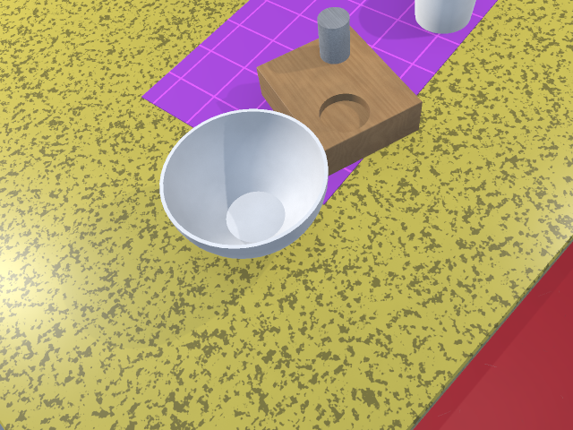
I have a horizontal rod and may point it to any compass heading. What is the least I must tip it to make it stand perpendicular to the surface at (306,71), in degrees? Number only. 90
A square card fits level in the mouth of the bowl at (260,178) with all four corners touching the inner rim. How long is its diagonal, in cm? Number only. 14.0
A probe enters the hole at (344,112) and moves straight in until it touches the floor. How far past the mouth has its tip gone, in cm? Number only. 1.0
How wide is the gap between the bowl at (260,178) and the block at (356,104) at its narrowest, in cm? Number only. 1.1
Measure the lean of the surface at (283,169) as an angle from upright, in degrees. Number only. 42
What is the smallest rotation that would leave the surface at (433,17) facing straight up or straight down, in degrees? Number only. 86
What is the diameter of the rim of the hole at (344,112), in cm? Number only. 4.9
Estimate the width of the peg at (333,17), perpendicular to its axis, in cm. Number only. 3.2
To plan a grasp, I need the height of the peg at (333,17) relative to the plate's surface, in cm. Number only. 4.6
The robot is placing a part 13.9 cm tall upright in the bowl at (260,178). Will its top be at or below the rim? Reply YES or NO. NO
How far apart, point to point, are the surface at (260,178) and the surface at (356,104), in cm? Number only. 12.1
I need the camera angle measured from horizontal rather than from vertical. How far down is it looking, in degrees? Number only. 58
